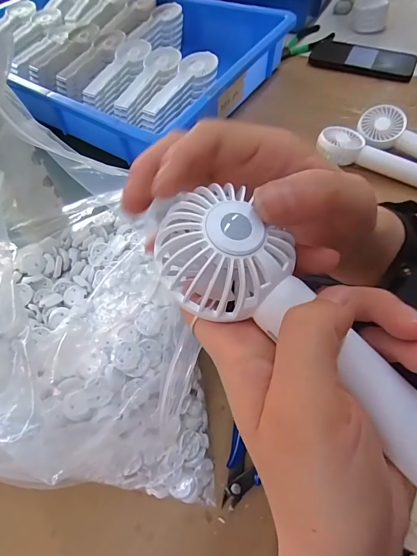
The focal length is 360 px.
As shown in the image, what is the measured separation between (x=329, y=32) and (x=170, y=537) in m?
0.840

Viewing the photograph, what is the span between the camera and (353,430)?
108 millimetres

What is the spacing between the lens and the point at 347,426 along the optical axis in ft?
0.356

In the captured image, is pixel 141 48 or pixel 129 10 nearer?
pixel 141 48

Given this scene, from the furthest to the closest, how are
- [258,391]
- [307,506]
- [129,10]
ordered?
[129,10], [258,391], [307,506]

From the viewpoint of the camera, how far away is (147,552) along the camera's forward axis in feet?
0.906

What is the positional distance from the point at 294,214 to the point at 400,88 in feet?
2.031

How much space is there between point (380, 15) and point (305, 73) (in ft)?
0.680

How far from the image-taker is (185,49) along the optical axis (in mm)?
703

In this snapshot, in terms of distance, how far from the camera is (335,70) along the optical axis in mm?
637

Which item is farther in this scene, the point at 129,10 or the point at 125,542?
the point at 129,10

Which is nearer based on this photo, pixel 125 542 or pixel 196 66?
pixel 125 542

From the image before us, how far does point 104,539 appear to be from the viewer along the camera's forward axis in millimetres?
279

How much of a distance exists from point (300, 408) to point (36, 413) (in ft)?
0.649

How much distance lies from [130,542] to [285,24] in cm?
71.0

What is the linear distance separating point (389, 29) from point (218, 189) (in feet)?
2.562

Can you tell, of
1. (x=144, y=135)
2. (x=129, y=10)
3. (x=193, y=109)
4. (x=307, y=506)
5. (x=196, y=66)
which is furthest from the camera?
(x=129, y=10)

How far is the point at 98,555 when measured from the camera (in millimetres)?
274

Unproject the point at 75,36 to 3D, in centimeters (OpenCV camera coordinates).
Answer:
(-22.9, -41.1, 59.8)

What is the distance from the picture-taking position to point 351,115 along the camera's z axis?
22.84 inches

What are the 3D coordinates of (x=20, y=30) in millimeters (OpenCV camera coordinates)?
(-345, -449, 627)

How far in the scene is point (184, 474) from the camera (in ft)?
0.953

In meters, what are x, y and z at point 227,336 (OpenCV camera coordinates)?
(0.006, 0.023, 0.144)
